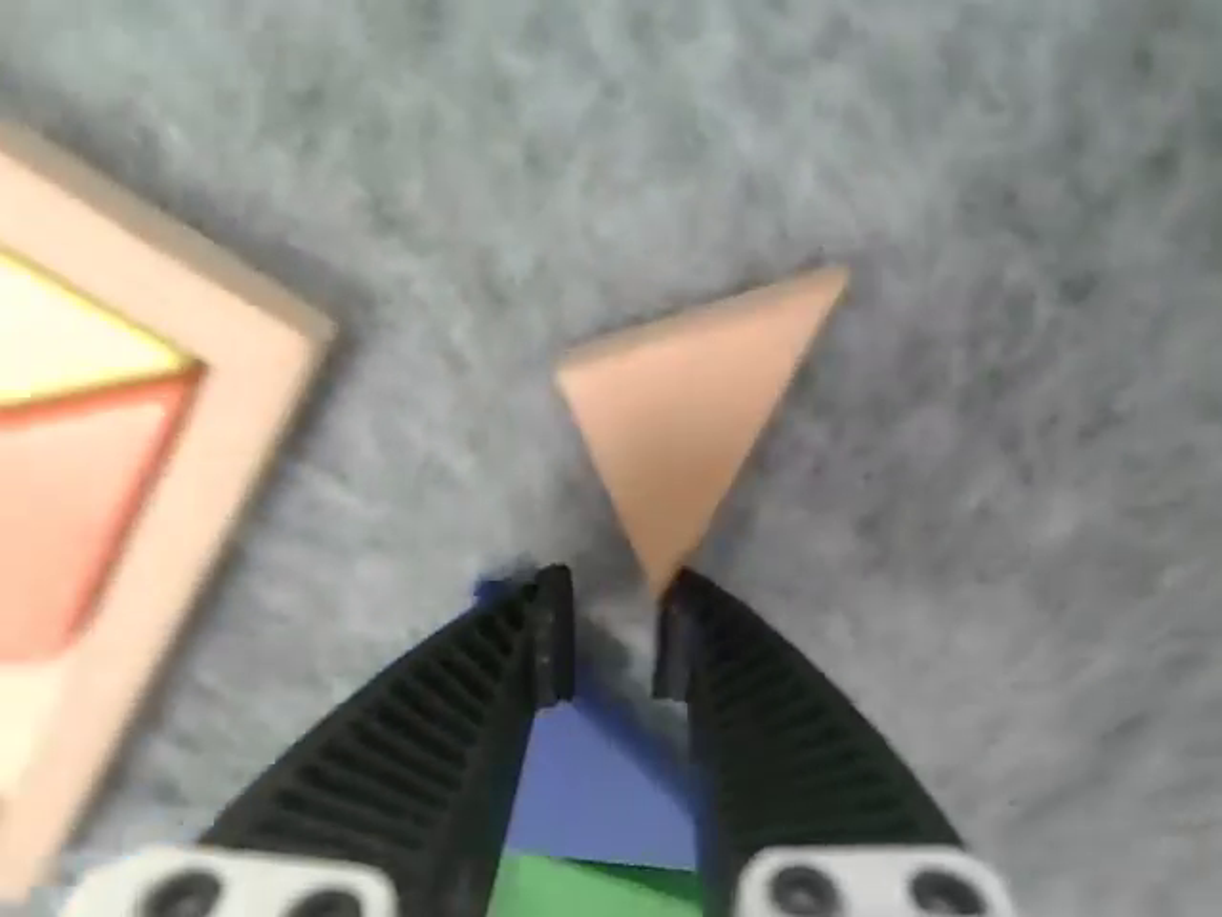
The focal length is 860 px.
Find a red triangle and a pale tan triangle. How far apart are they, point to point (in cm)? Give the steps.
Red triangle: at (79, 457), depth ~ 10.6 cm
Pale tan triangle: at (673, 400), depth ~ 10.1 cm
Offset across the image ~ 7.3 cm
Depth offset = 10.6 - 10.1 = 0.5 cm
Distance = sqrt(offset across the image**2 + depth offset**2) = sqrt(7.3**2 + 0.5**2) = 7.3 cm
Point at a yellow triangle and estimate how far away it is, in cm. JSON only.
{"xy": [65, 344], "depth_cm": 10.0}
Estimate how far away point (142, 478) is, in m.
0.108
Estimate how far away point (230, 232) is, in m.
0.103
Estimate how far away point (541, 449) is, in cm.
11.4
